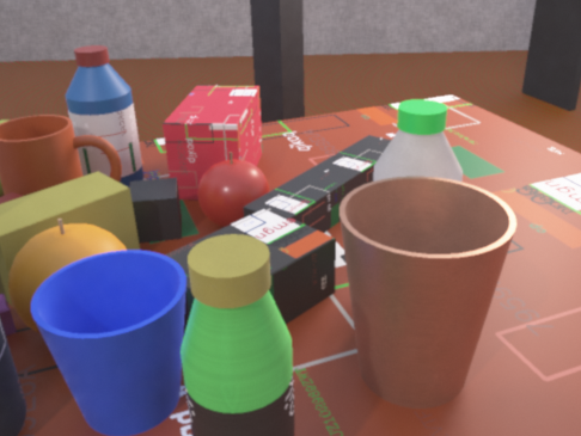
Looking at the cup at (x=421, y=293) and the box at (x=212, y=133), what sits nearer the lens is the cup.
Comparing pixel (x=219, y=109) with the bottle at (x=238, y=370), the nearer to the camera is the bottle at (x=238, y=370).
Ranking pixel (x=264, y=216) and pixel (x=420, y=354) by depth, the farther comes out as pixel (x=264, y=216).
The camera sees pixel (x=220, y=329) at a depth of 0.22 m.
